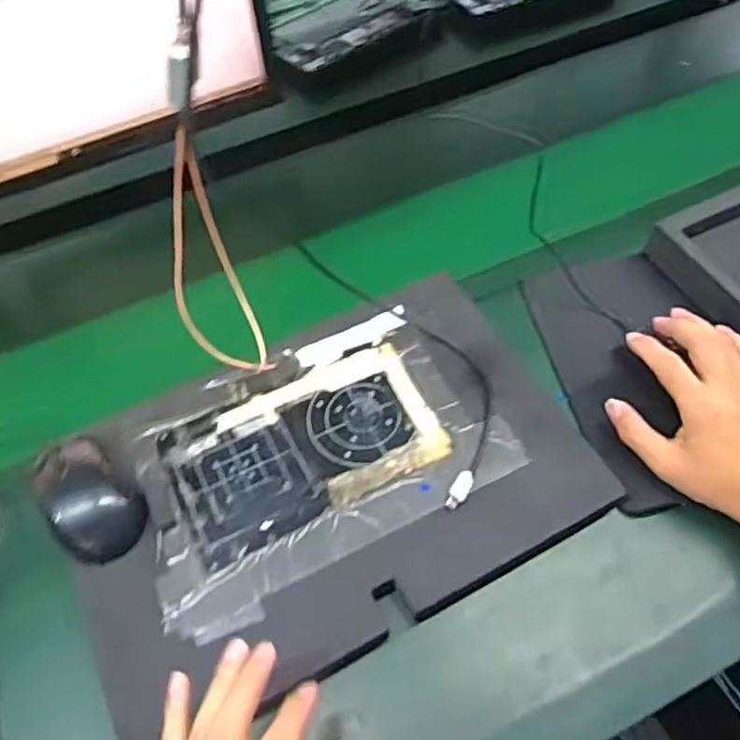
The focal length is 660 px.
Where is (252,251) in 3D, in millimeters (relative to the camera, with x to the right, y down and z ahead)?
(-159, -160, 897)

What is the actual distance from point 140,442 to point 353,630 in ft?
0.735

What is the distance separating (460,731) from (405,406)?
9.31 inches

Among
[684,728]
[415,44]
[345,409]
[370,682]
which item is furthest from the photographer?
[415,44]

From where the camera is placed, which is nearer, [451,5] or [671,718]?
[671,718]

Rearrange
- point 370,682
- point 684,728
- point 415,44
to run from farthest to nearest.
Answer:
point 415,44 > point 684,728 > point 370,682

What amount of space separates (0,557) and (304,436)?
0.242m

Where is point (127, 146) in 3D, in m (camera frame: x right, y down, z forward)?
(-0.272, -0.251, 0.743)

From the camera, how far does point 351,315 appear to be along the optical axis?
0.599m

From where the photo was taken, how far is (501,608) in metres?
0.485

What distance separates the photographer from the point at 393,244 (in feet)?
2.696

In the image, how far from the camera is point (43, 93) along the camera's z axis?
671 mm

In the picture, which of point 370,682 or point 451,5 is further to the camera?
point 451,5

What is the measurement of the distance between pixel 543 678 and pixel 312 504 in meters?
0.202

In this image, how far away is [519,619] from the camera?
478 mm

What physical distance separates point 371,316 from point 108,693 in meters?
0.347

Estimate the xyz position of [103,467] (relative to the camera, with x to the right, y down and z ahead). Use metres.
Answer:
(-0.203, 0.074, 0.505)

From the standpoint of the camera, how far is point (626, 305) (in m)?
0.611

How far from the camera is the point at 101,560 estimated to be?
47.3cm

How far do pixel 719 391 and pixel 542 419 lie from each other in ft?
0.423

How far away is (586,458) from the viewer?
1.669 ft

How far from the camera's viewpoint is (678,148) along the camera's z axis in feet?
2.536
